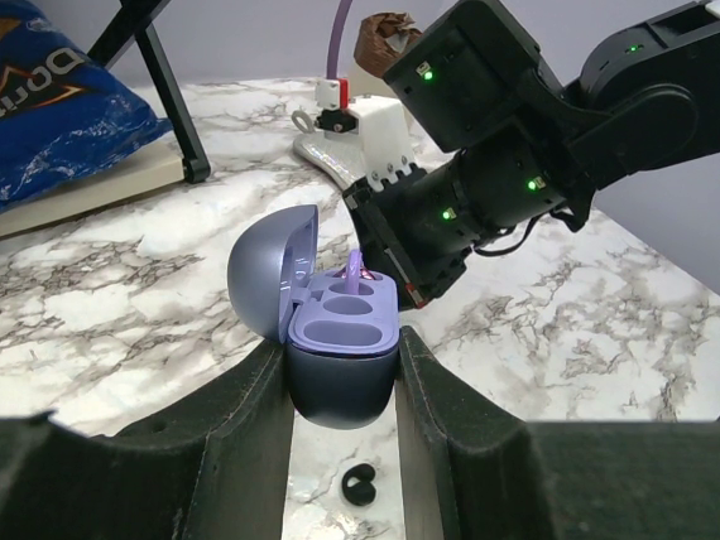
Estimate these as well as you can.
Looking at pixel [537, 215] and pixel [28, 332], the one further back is pixel [28, 332].
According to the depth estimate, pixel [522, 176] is 27.6 centimeters from the camera.
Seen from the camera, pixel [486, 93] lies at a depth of 25.8 centimeters.
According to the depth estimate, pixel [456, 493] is 5.2 centimeters from the camera.
